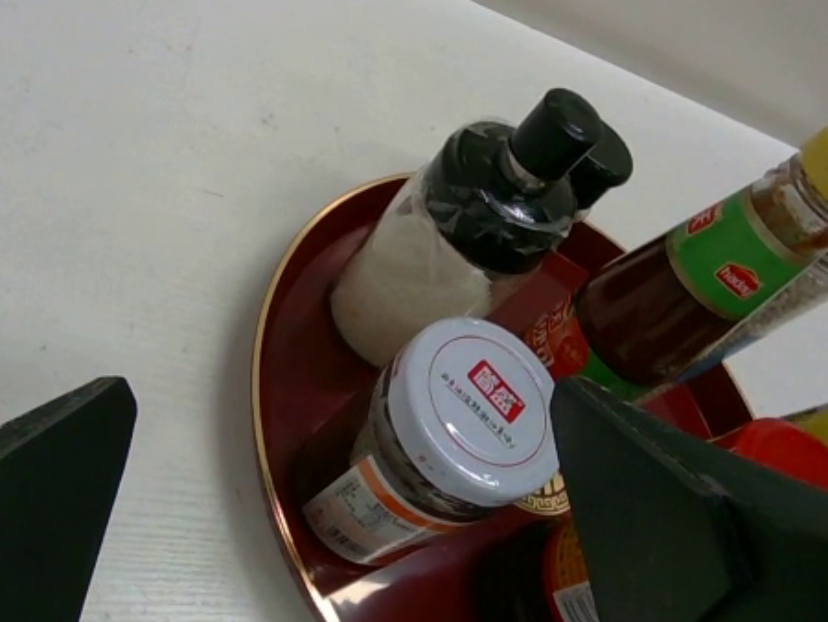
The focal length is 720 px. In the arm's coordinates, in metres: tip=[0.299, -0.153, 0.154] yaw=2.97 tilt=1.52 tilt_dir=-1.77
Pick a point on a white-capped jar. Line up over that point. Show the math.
White-capped jar: pixel (455, 442)
Spot straight below the gripper: (164, 575)
Offset right in the image ≈ 0.057 m
Offset up in the image ≈ 0.020 m
Image right, in the arm's axes = (cos(yaw), sin(yaw)) = (cos(2.97), sin(2.97)) = (-0.985, 0.171)
Image up, in the arm's axes = (-sin(yaw), cos(yaw)) = (-0.171, -0.985)
Move = offset right × image right + offset up × image up = 0.057 × (-0.985, 0.171) + 0.020 × (-0.171, -0.985) = (-0.060, -0.010) m
Target = tip + move = (0.299, -0.153) + (-0.060, -0.010) = (0.239, -0.163) m
Length of the move = √((-0.060)² + (-0.010)²) = 0.061 m
Lined up before moving (within 0.02 m)? 0.061 ≥ 0.02, so no
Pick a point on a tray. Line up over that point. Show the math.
Tray: pixel (398, 617)
Spot straight below the gripper: (164, 575)
Offset right in the image ≈ 0.091 m
Offset up in the image ≈ -0.005 m
Image right, in the arm's axes = (cos(yaw), sin(yaw)) = (cos(2.97), sin(2.97)) = (-0.985, 0.171)
Image up, in the arm's axes = (-sin(yaw), cos(yaw)) = (-0.171, -0.985)
Move = offset right × image right + offset up × image up = 0.091 × (-0.985, 0.171) + (-0.005) × (-0.171, -0.985) = (-0.089, 0.020) m
Target = tip + move = (0.299, -0.153) + (-0.089, 0.020) = (0.210, -0.133) m
Length of the move = √((-0.089)² + 0.020²) = 0.091 m
Lined up before moving (within 0.02 m)? 0.091 ≥ 0.02, so no
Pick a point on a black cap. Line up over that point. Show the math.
Black cap: pixel (556, 133)
Spot straight below the gripper: (164, 575)
Offset right in the image ≈ 0.075 m
Offset up in the image ≈ 0.117 m
Image right, in the arm's axes = (cos(yaw), sin(yaw)) = (cos(2.97), sin(2.97)) = (-0.985, 0.171)
Image up, in the arm's axes = (-sin(yaw), cos(yaw)) = (-0.171, -0.985)
Move = offset right × image right + offset up × image up = 0.075 × (-0.985, 0.171) + 0.117 × (-0.171, -0.985) = (-0.094, -0.102) m
Target = tip + move = (0.299, -0.153) + (-0.094, -0.102) = (0.205, -0.255) m
Length of the move = √((-0.094)² + (-0.102)²) = 0.139 m
Lined up before moving (within 0.02 m)? 0.139 ≥ 0.02, so no
